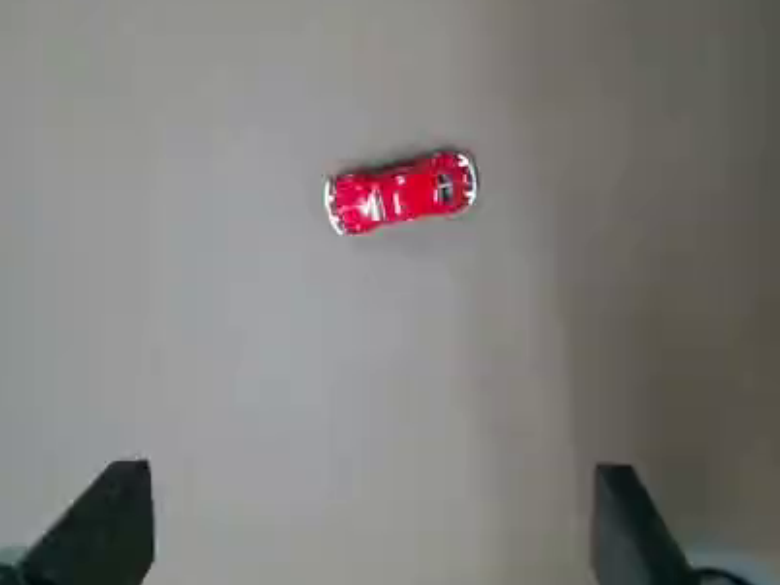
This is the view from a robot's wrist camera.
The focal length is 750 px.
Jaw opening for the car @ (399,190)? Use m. 0.047 m
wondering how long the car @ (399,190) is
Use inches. 4.8 in
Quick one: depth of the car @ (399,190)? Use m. 0.578 m
